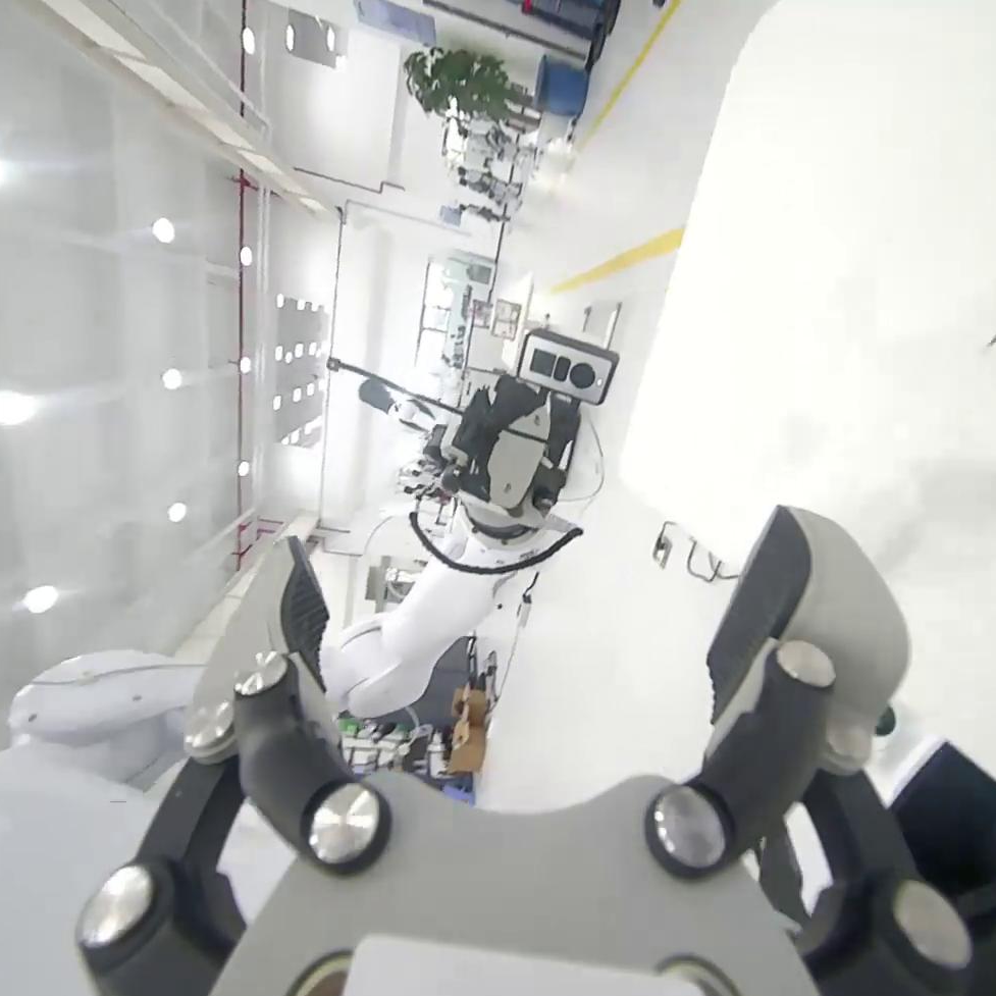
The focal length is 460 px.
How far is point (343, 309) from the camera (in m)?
7.444
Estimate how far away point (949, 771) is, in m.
0.516
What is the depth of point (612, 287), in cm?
288.0
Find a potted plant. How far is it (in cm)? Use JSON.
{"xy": [469, 84], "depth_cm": 414.9}
